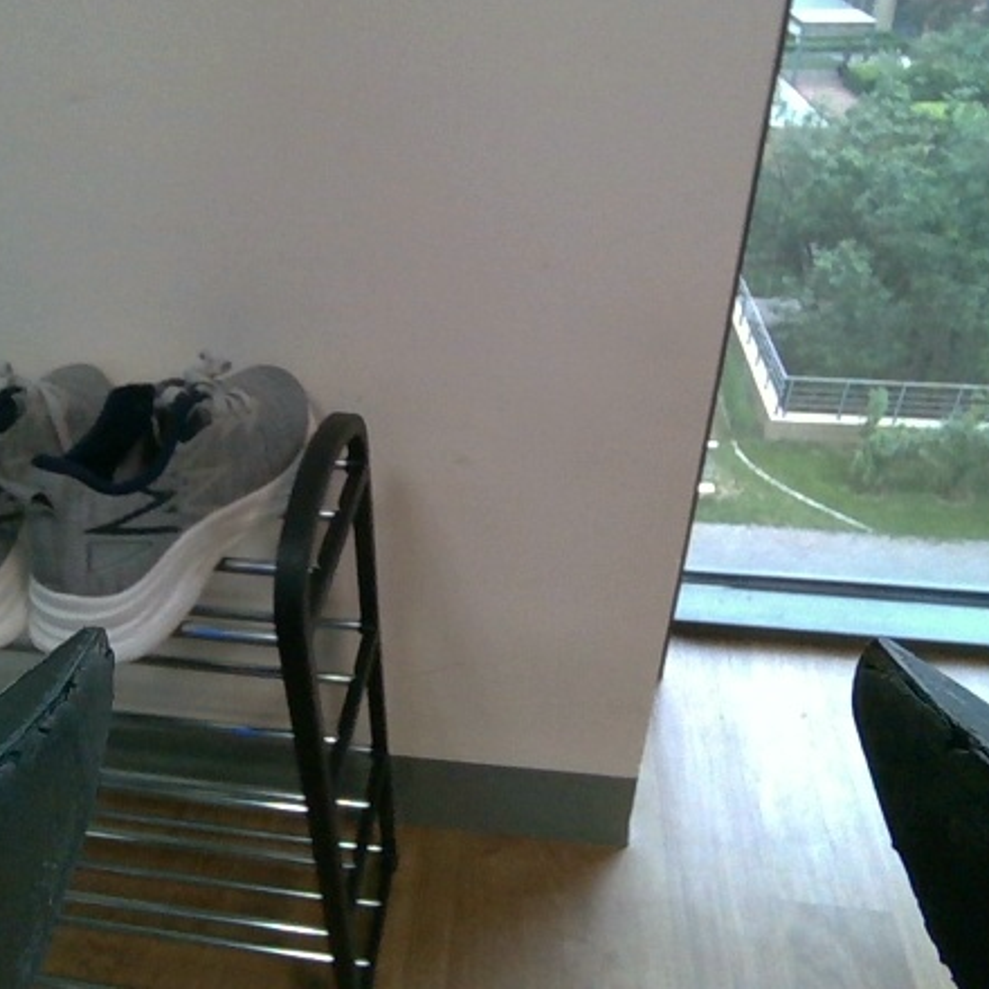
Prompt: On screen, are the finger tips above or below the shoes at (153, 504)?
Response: In the image, the finger tips are below the shoes at (153, 504).

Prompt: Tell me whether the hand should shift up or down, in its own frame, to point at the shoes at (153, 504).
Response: You'd move down.

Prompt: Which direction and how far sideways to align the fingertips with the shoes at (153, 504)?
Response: Something like 14.6 cm to the left.

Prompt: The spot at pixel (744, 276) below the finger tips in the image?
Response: No.

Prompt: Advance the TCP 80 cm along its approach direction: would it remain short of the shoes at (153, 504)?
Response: No.

